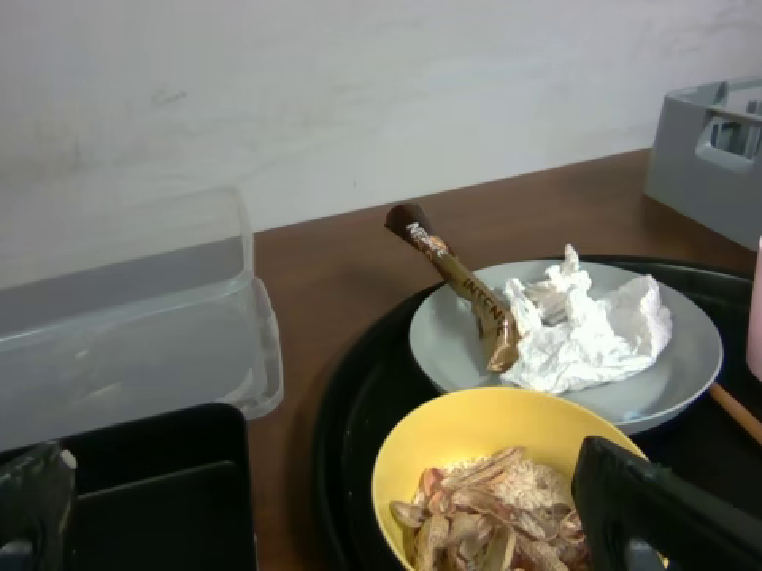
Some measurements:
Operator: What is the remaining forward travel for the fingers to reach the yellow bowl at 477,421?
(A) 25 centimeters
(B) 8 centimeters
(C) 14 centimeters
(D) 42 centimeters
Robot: C
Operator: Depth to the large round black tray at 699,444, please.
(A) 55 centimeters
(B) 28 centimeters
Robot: B
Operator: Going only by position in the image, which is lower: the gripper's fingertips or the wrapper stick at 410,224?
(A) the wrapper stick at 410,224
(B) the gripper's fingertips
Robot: B
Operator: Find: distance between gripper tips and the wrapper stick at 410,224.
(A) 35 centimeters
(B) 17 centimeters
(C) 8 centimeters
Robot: A
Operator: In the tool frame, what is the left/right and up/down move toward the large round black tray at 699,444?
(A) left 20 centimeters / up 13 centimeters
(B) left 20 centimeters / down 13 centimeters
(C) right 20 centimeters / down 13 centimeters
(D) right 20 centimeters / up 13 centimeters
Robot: C
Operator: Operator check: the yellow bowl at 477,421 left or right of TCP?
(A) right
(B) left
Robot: A
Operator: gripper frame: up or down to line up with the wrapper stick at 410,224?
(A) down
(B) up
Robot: A
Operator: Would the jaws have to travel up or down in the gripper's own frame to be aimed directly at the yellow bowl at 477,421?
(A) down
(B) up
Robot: A
